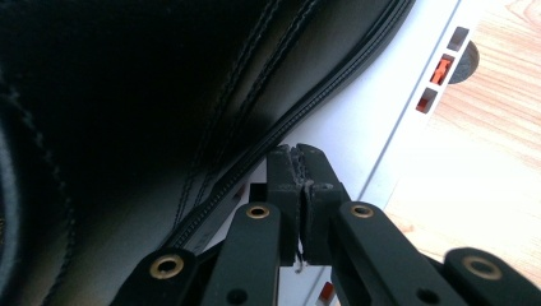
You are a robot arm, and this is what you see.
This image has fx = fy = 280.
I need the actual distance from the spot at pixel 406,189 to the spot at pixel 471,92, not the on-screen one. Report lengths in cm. 10.9 cm
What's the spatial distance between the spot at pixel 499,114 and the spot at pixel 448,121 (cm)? 4.3 cm
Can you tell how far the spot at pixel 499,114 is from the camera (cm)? 25.1 cm
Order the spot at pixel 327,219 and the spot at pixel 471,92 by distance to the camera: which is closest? the spot at pixel 327,219
